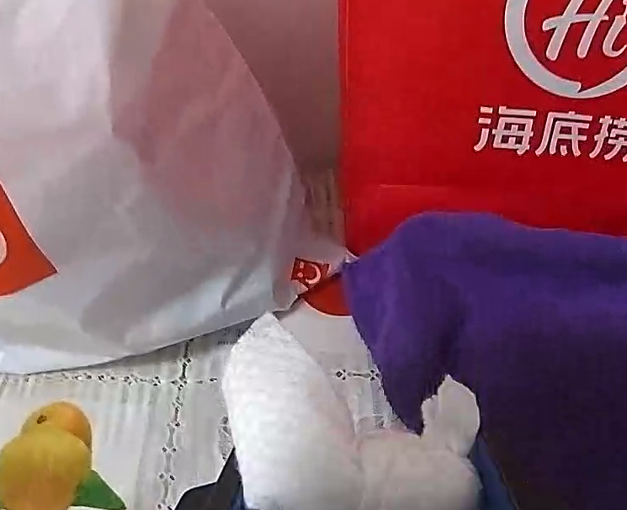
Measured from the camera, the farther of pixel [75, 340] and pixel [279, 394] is pixel [75, 340].
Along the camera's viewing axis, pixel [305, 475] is 9.2cm out.
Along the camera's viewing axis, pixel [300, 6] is 30.7cm out.
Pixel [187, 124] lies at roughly 17.9cm from the camera.
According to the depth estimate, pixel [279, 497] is 8.9cm from the camera.
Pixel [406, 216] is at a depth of 28.5cm.
